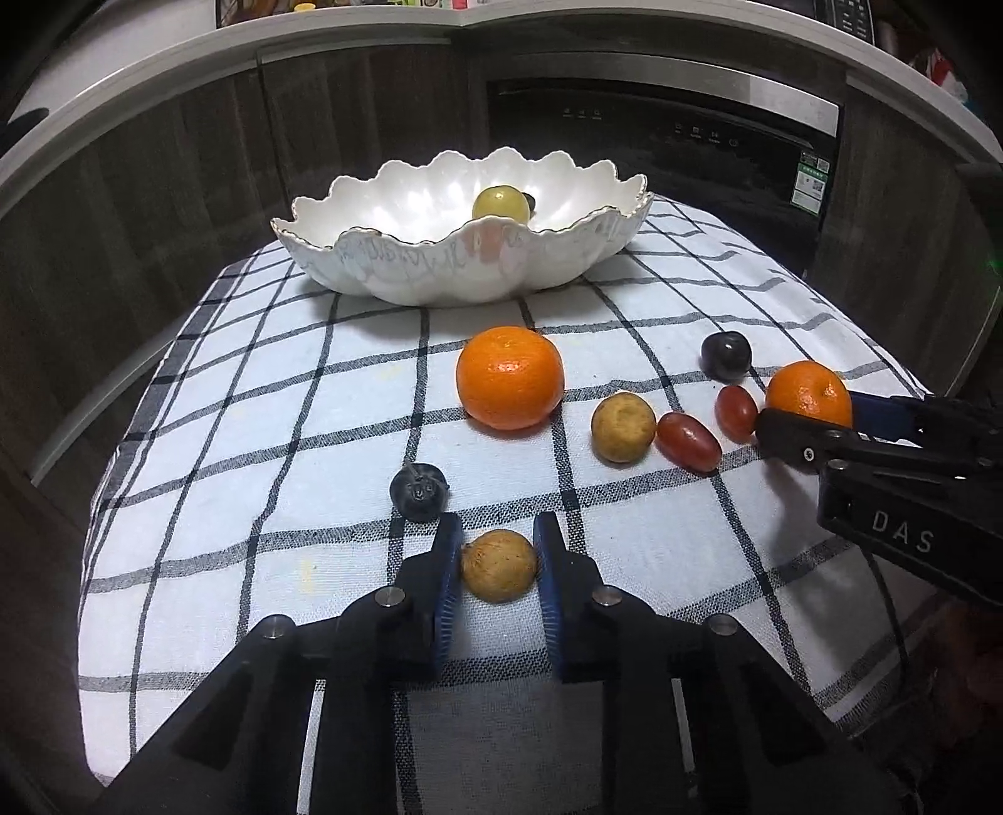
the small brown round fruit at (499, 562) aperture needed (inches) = 1
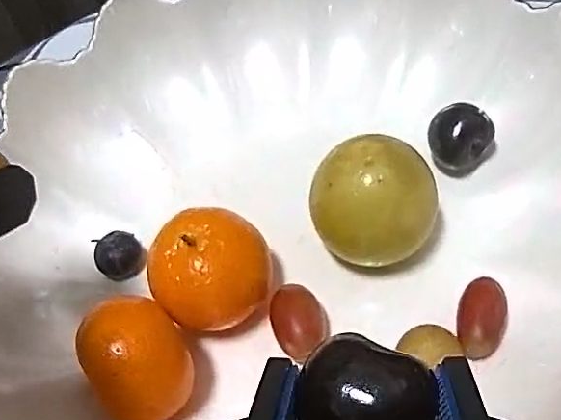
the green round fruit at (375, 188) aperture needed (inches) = 2
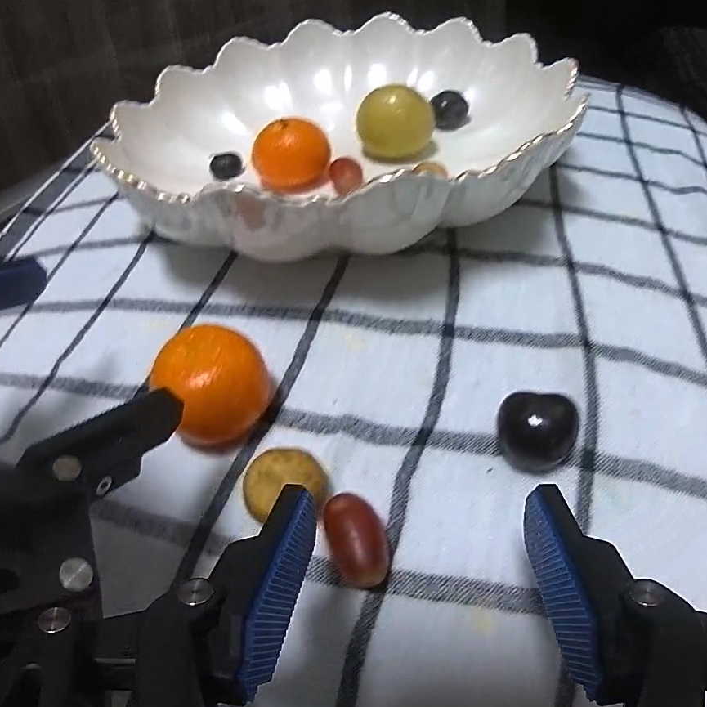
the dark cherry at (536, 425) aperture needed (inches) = 1
